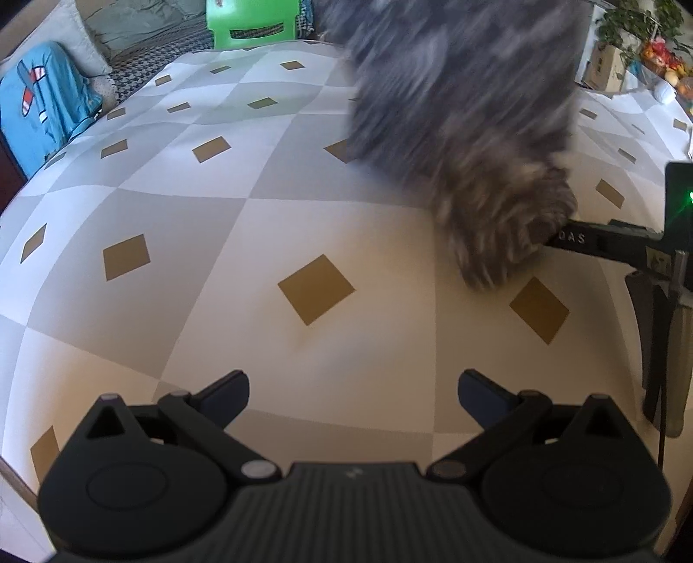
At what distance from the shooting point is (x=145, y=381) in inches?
6.75

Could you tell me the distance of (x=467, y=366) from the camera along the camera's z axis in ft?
0.644

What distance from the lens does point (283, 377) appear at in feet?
0.630

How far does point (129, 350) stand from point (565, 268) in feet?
1.149

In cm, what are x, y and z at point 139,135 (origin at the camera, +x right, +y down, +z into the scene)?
(-32.7, -25.0, 36.7)

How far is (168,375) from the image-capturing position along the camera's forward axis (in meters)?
0.178

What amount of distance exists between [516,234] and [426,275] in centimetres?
7.3

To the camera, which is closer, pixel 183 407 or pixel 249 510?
pixel 249 510

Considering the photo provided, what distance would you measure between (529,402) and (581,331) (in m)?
0.174

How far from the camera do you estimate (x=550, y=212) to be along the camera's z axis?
0.180 m

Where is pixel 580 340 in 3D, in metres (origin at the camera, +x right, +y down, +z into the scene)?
(0.174, 0.032, 0.202)

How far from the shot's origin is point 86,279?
20.6 cm

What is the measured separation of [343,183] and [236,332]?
0.174 metres

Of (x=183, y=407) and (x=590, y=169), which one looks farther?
(x=590, y=169)

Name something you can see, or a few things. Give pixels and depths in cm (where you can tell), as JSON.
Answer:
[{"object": "checkered tablecloth", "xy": [216, 260], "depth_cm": 24.1}, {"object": "green chair", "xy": [252, 22]}, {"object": "blue garment", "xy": [43, 104]}]

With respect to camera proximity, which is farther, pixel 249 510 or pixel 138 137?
pixel 138 137

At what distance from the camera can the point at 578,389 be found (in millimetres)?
182

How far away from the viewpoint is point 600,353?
0.639ft
